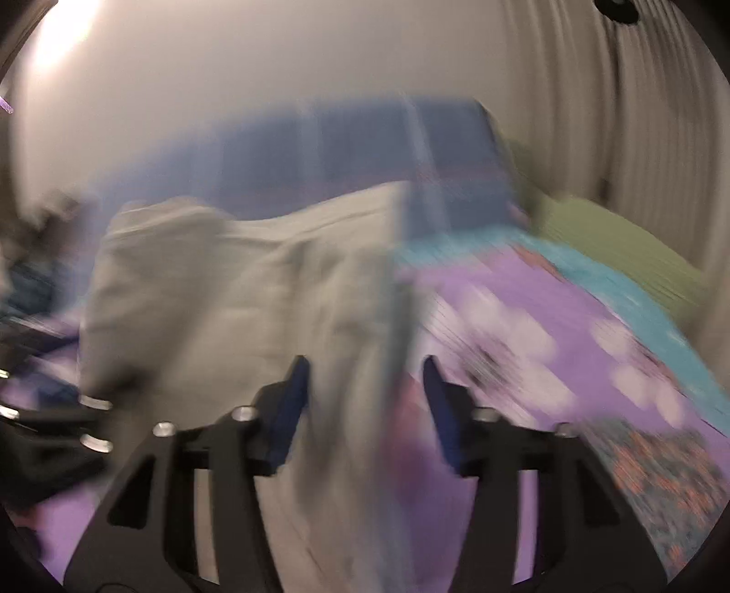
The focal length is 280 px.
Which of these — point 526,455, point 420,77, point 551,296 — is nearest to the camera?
point 526,455

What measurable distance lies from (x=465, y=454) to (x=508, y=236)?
0.690m

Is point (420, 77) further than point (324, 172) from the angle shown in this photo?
Yes

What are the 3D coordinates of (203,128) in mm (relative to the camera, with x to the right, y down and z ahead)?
(-552, -550, 721)

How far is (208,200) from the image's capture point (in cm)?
63.6

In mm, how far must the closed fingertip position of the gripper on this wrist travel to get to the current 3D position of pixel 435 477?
150

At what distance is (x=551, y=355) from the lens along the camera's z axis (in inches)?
11.56

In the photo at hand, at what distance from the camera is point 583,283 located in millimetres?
391

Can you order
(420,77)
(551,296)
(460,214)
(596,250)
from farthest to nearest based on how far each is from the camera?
(420,77)
(460,214)
(596,250)
(551,296)

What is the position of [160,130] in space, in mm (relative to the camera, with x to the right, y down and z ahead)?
(-734, -571, 682)

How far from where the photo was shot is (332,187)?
0.689m

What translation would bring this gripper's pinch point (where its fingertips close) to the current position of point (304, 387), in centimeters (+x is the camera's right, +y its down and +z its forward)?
(-2.4, 0.1, -2.9)

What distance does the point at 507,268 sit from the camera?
459 mm

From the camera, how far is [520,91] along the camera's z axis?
0.801 m

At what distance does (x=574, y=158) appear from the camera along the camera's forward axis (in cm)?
67.7

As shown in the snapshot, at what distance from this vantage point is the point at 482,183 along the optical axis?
27.31 inches

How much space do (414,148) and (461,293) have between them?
0.499 metres

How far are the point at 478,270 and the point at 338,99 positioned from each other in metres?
0.689

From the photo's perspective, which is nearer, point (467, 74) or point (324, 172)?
point (324, 172)

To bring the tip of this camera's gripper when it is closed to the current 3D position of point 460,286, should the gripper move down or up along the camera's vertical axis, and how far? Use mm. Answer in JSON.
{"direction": "up", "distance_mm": 42}

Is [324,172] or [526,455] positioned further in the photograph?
[324,172]

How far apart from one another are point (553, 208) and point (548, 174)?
27.7 centimetres

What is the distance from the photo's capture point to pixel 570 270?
43.0cm

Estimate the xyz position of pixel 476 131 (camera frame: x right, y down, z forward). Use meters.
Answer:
(0.339, -0.485, 0.712)

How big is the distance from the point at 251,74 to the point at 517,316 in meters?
1.028

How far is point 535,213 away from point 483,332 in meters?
0.673

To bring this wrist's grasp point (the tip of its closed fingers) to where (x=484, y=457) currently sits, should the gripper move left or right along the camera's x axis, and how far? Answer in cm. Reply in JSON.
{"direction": "right", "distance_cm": 3.1}
